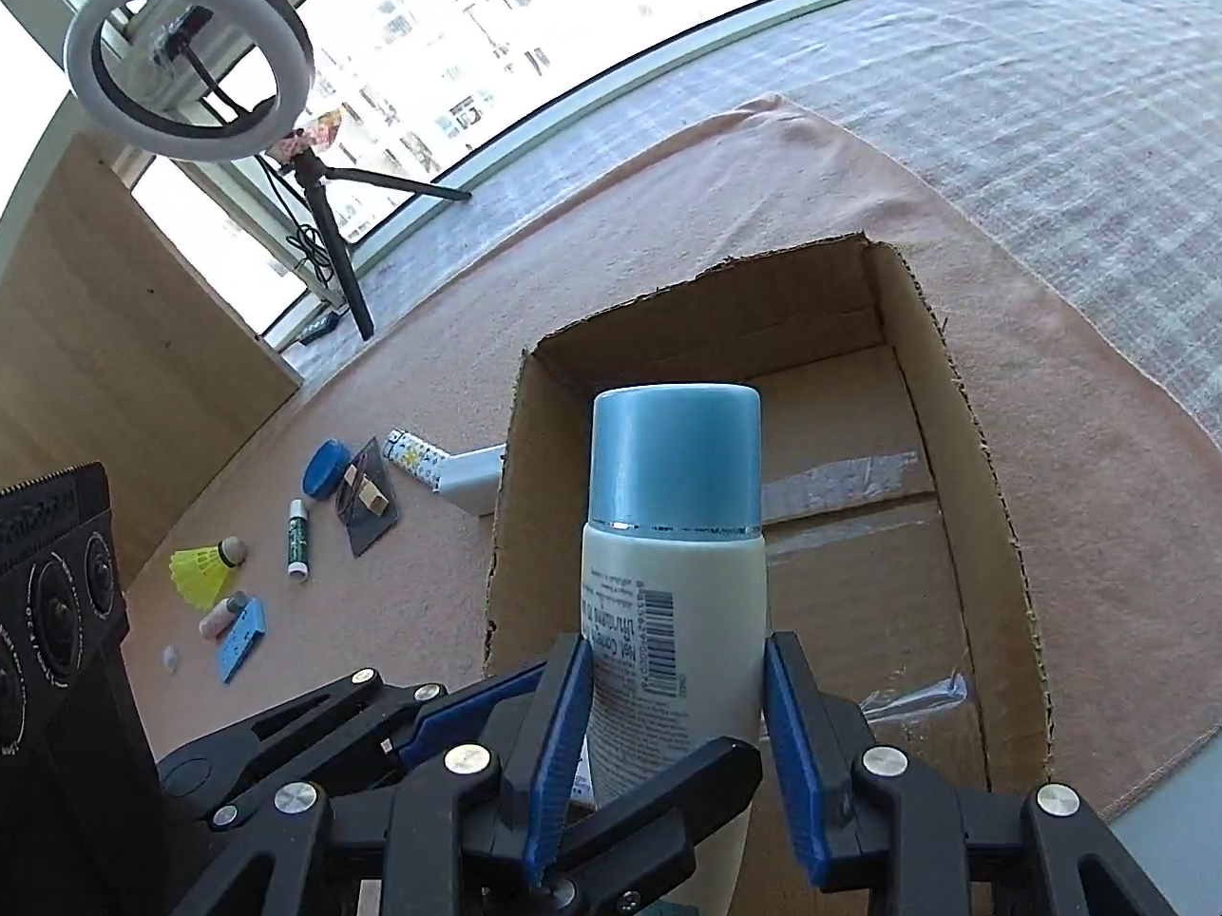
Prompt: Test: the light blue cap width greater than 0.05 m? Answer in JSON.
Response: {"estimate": false}

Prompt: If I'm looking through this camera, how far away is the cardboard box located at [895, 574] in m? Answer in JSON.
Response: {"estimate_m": 0.210}

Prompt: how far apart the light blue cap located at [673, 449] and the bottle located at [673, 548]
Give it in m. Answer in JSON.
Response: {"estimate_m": 0.018}

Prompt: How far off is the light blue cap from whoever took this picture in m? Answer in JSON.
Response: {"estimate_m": 0.109}

